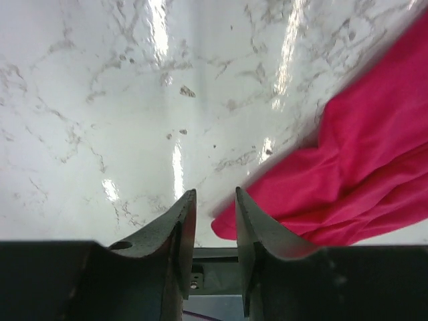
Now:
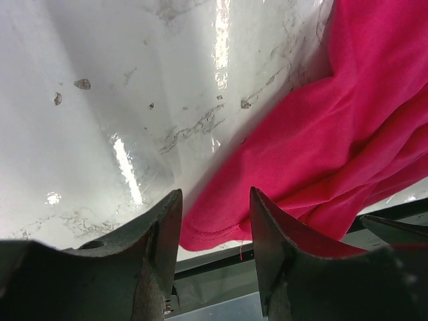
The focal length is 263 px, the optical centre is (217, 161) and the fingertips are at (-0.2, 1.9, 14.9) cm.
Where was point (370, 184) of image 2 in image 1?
[362, 221]
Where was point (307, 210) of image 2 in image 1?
[309, 230]
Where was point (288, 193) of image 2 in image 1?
[295, 214]
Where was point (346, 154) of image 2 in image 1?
[336, 194]
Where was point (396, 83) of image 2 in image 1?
[369, 156]
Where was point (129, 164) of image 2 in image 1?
[194, 175]
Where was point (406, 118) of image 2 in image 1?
[380, 178]
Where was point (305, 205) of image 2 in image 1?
[305, 224]
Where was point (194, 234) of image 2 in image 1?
[225, 227]
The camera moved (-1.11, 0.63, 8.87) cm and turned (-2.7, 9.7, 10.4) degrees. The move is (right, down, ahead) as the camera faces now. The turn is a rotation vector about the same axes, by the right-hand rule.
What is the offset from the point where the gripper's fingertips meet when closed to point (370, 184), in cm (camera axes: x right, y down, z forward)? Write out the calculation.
Same point in image 1: (362, 221)
Lens distortion: small
Corrected for the turn = (362, 221) rotated by (2.7, -9.7, -10.4) degrees = (314, 183)
Parallax in x = 314 - 370 = -56 px
Pixels from centre = 314 - 217 = 97 px
Depth = (focal length · move right - pixels from centre · move ahead) / parallax = (263 · (-1.11) - 97 · 8.87) / (-56) = (-291.93 - 860.39) / (-56) = -1152.32 / (-56) = 20.6 cm
Right of the camera ≈ 12.2 cm
Down from the camera ≈ 1.8 cm
From the fingertips = (right, down, depth) - fingertips = (12.2, 1.8, 20.6) - (-0.2, 1.9, 14.9) = (12.4, -0.1, 5.7) cm
Is that point where the fingertips would close? no
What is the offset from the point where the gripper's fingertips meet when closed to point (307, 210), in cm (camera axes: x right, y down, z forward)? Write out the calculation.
Same point in image 1: (309, 230)
Lens distortion: small
Corrected for the turn = (309, 230) rotated by (2.7, -9.7, -10.4) degrees = (270, 201)
Parallax in x = 270 - 307 = -37 px
Pixels from centre = 270 - 217 = 53 px
Depth = (focal length · move right - pixels from centre · move ahead) / parallax = (263 · (-1.11) - 53 · 8.87) / (-37) = (-291.93 - 470.11) / (-37) = -762.04 / (-37) = 20.6 cm
Right of the camera = (x - centre x) · depth / focal length = (307 - 217) · 20.6 / 263 = 7.0 cm
Down from the camera = (y - centre y) · depth / focal length = (210 - 161) · 20.6 / 263 = 3.8 cm
From the fingertips = (right, down, depth) - fingertips = (7.0, 3.8, 20.6) - (-0.2, 1.9, 14.9) = (7.2, 1.9, 5.7) cm
Is that point where the fingertips would close? no
